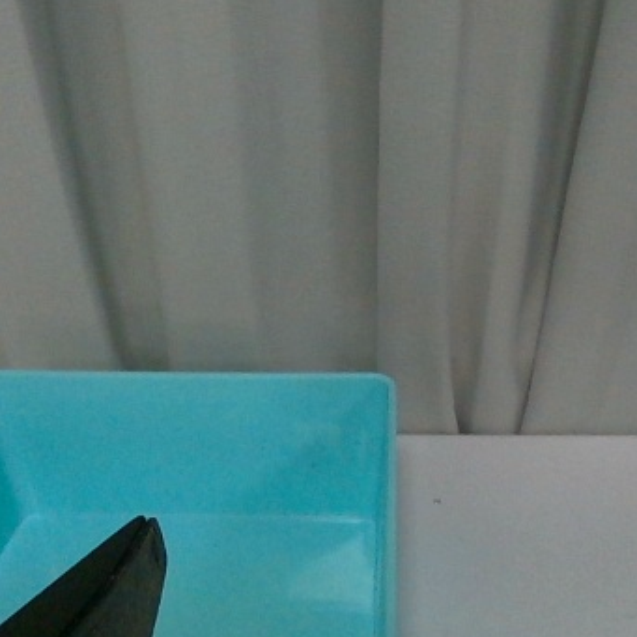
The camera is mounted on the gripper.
lateral gap from the fingertips to the turquoise bin @ (70, 469) (centimeters; use signs: + is left):
20
the turquoise bin @ (70, 469) approach-axis distance ahead of gripper (centimeters):
28
